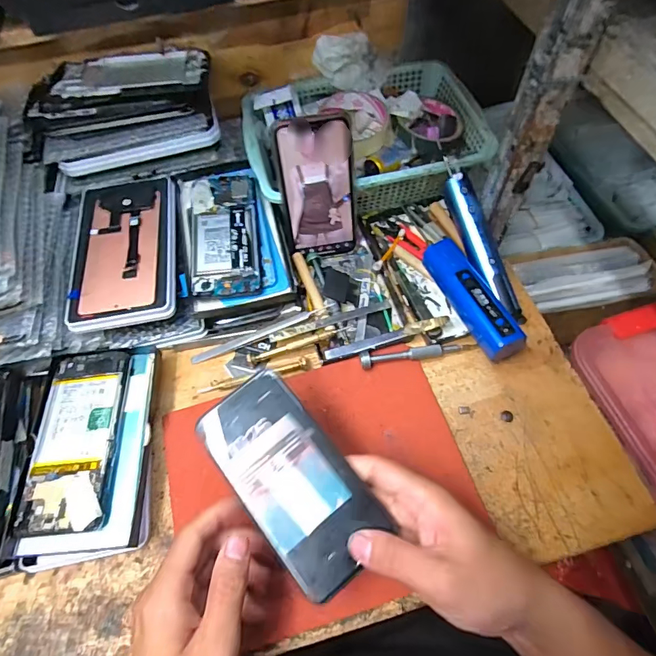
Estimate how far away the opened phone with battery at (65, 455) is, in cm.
38.0
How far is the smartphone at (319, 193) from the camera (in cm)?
43.9
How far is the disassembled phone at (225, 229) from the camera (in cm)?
45.4
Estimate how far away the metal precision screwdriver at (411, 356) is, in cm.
42.2
